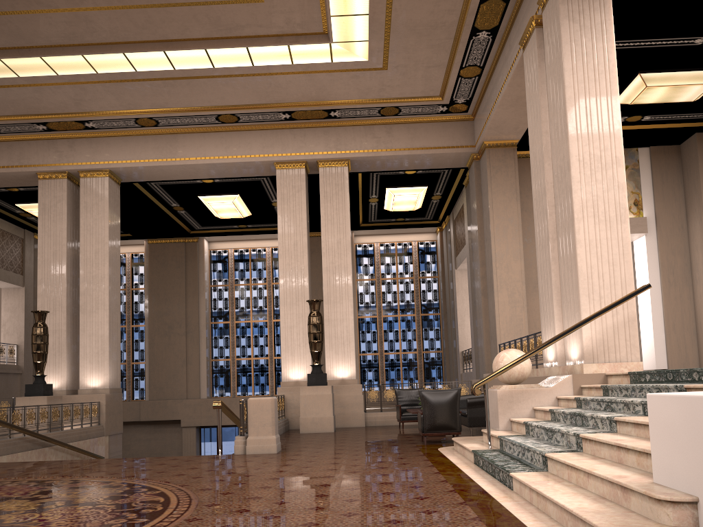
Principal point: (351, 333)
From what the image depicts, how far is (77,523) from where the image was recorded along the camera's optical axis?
445 centimetres

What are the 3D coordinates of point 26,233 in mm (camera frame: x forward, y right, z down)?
(19520, -10491, -3205)

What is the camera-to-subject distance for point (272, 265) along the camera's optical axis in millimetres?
21825

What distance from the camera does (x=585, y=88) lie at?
7.90 meters

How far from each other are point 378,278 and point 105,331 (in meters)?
10.2

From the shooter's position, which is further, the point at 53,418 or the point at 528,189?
the point at 528,189

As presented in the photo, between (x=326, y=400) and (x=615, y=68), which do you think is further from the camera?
(x=326, y=400)

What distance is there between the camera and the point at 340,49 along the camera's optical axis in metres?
11.5

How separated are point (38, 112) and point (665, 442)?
14.6m

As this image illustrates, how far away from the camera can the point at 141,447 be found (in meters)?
21.0

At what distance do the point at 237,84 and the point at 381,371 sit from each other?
37.5 feet

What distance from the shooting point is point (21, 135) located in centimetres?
1453

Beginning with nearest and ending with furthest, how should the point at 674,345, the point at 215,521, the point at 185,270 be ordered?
the point at 215,521 → the point at 674,345 → the point at 185,270

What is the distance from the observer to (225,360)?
848 inches

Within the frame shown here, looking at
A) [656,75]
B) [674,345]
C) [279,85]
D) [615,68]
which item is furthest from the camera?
[674,345]

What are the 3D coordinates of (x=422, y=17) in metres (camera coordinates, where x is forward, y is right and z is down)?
(10.60, 1.24, -5.53)

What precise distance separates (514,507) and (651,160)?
12828 millimetres

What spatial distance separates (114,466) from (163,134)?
9.40 metres

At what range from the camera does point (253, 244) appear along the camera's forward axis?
21862 mm

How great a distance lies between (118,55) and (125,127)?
309cm

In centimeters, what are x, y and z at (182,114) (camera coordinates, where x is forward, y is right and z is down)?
(1375, -383, -497)

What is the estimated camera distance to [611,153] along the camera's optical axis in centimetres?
783

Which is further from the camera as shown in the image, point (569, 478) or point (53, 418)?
point (53, 418)
